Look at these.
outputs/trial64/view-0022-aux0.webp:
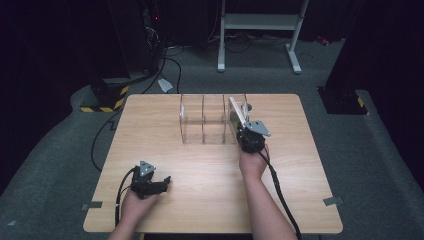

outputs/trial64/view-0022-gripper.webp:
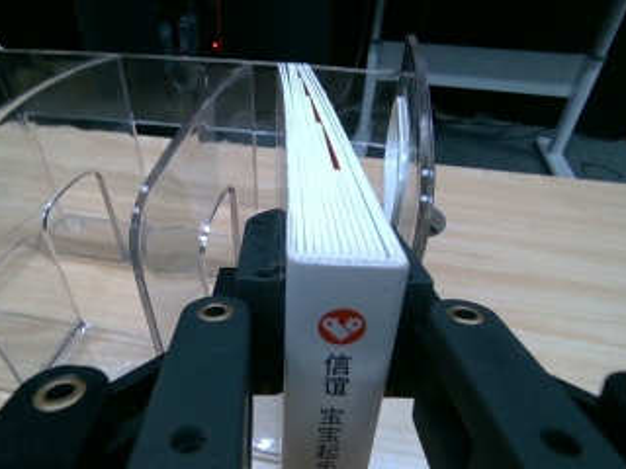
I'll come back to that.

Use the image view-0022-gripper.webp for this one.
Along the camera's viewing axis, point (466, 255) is 11.8 in out.
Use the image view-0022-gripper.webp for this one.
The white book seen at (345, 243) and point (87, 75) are 7.8 in apart.
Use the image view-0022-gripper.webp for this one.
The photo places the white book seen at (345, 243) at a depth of 2.8 in.
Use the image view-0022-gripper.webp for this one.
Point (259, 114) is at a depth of 9.4 in.
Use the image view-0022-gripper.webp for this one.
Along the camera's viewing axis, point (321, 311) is 2.8 in out.
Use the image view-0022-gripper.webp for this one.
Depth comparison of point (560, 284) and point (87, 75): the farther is point (560, 284).
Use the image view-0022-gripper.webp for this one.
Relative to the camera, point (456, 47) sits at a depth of 62.1 in.
